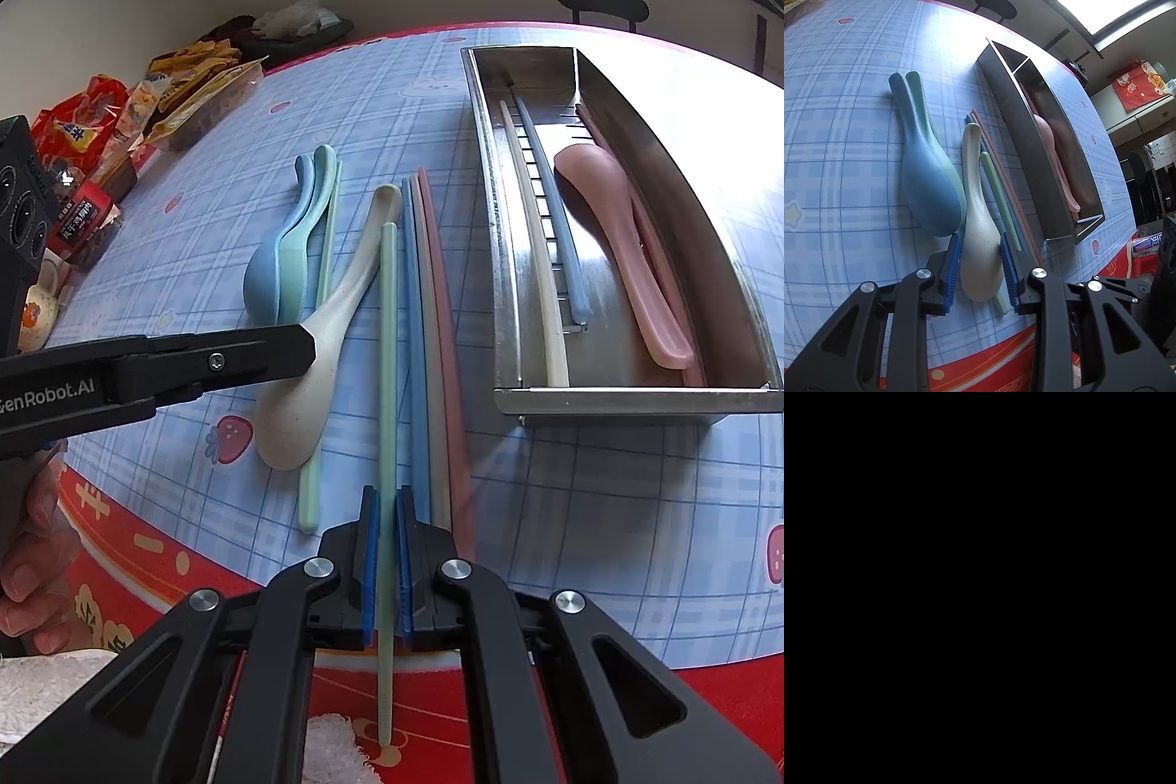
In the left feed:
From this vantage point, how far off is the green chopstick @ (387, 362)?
5.8 inches
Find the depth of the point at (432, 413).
5.3 inches
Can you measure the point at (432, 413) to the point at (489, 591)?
2.9 inches
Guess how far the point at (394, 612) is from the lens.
4.5 inches
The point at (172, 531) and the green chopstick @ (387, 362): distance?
5.4 inches
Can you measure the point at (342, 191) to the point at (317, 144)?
3.3 inches
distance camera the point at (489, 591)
2.8 inches
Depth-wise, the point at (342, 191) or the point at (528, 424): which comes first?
The point at (528, 424)
